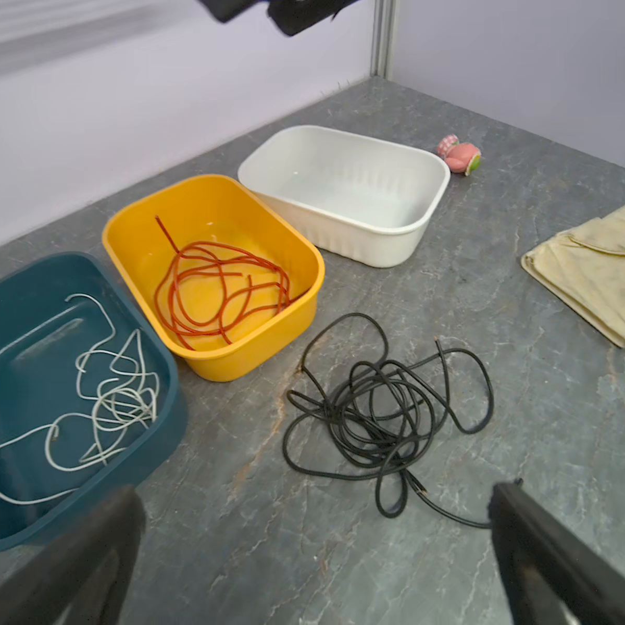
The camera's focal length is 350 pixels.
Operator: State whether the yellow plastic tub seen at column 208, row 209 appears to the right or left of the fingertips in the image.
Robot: Left.
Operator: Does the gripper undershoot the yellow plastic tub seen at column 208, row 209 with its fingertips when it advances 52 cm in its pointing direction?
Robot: Nope.
